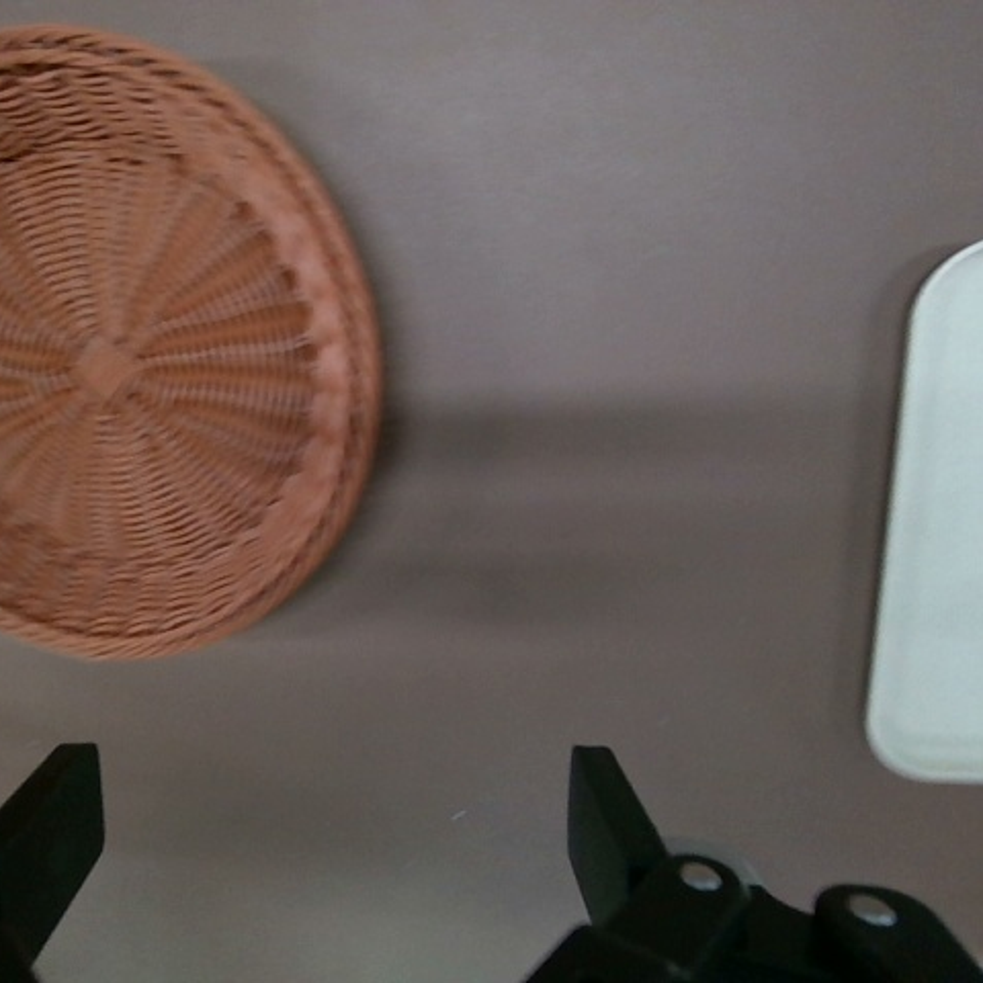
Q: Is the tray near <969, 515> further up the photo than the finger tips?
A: yes
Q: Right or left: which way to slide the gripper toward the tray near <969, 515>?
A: right
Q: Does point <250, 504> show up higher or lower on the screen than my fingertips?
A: higher
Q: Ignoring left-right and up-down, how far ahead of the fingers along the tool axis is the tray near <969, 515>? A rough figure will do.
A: 21 cm
